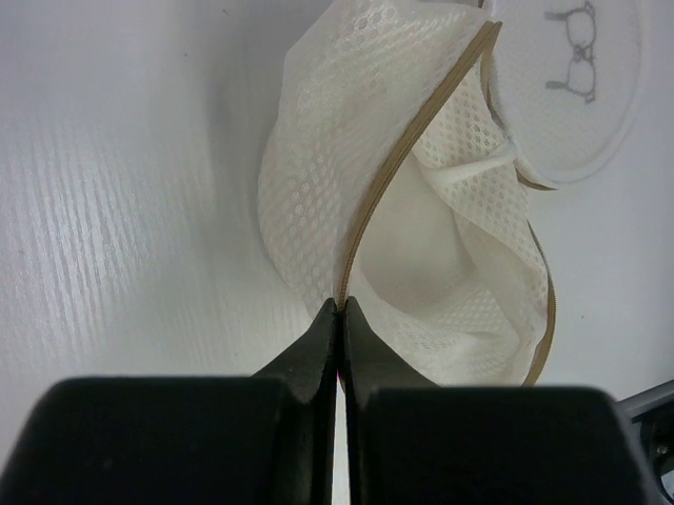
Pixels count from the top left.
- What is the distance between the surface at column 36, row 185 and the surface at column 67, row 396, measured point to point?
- 174 millimetres
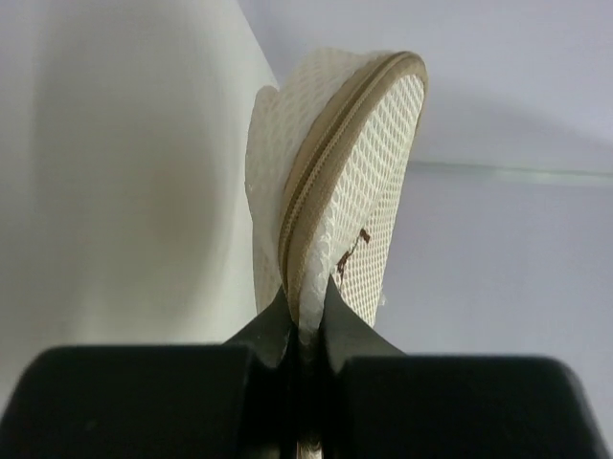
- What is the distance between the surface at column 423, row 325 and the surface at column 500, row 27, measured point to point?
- 761 millimetres
